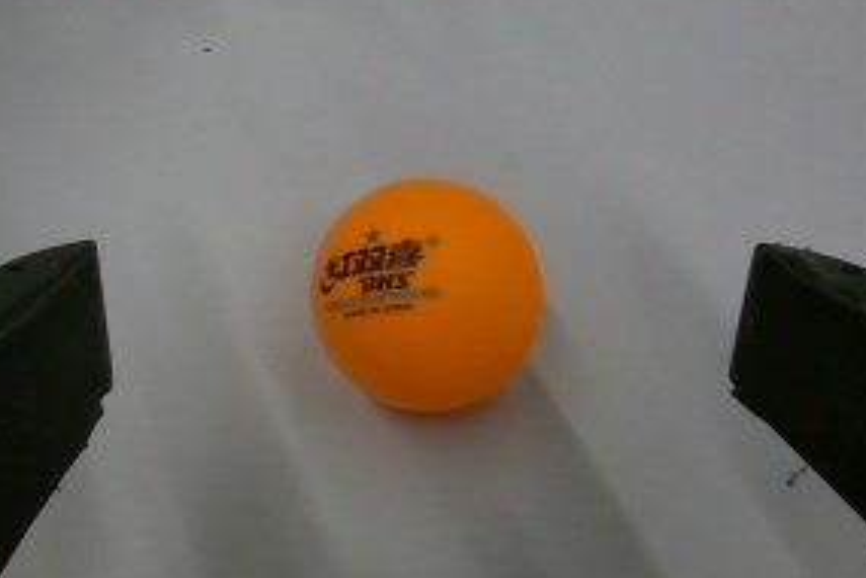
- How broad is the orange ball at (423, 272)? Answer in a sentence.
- The width across the orange ball at (423, 272) works out to 36 millimetres.
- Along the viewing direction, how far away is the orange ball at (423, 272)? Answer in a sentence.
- In this image, the depth of the orange ball at (423, 272) is roughly 96 millimetres.
